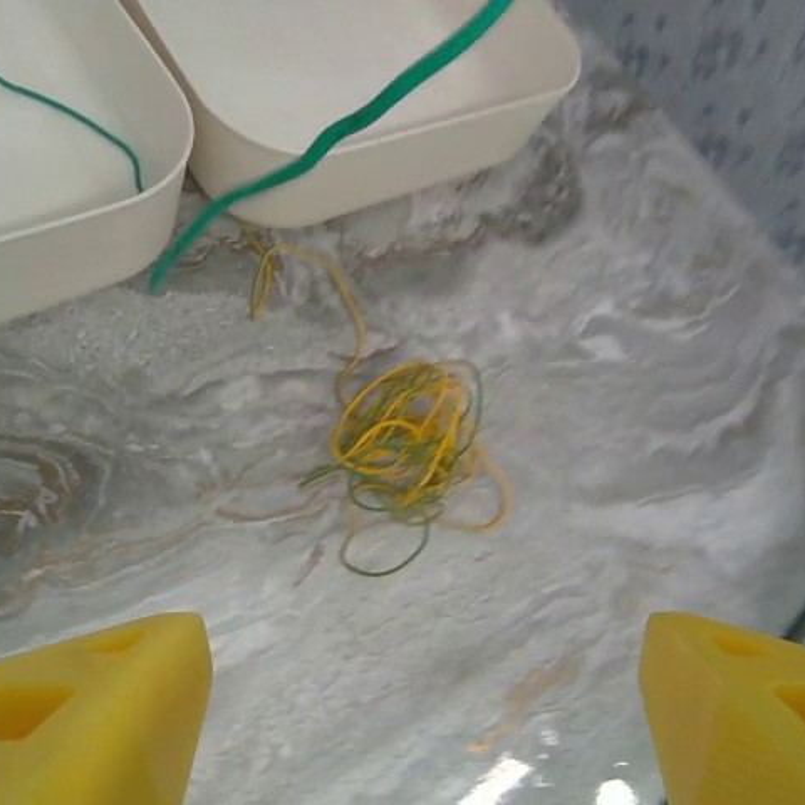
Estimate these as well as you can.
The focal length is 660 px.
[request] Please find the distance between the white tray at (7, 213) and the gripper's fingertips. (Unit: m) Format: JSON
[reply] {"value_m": 0.331}
